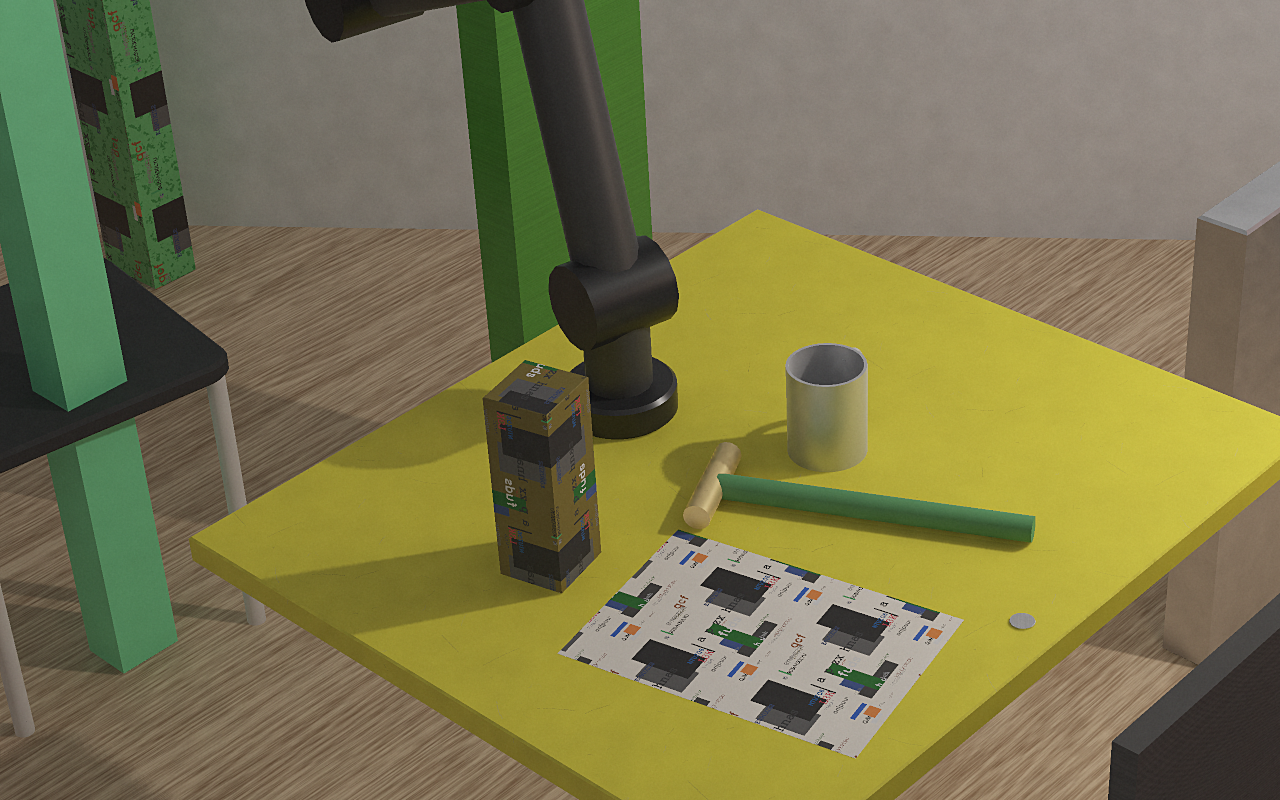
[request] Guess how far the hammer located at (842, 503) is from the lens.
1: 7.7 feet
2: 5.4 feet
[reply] 1
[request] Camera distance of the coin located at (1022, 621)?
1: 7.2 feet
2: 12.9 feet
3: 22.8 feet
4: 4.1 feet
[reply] 1
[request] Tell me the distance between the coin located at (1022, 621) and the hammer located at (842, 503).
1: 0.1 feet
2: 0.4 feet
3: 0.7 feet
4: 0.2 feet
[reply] 3
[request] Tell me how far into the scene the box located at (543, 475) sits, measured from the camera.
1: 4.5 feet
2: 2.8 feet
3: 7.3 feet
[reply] 3
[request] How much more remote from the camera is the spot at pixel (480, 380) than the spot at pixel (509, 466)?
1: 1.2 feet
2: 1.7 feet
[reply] 1
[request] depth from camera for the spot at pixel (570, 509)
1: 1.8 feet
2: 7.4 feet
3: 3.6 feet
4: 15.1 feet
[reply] 2
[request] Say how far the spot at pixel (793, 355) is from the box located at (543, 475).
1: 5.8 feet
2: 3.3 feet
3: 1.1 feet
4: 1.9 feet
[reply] 3
